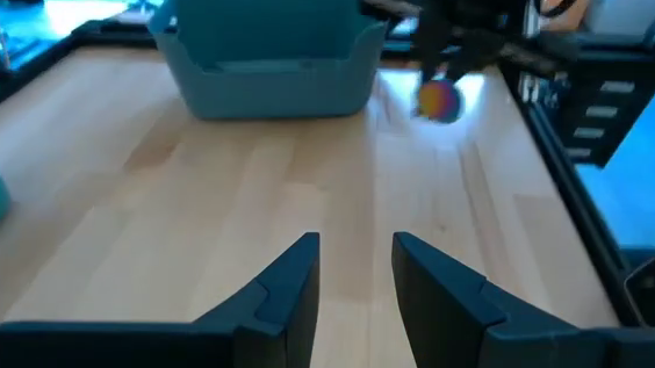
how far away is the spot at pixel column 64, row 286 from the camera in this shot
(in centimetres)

It's 30.6 centimetres away.

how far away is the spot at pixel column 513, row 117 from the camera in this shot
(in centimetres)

It's 49.1 centimetres away.

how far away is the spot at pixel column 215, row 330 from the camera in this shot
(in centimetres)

It's 3.5 centimetres away.

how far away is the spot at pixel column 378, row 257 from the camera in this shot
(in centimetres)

It's 33.1 centimetres away.

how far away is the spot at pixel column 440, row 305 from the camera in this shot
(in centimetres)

It's 7.4 centimetres away.

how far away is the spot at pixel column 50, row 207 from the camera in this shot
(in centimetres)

It's 37.1 centimetres away.

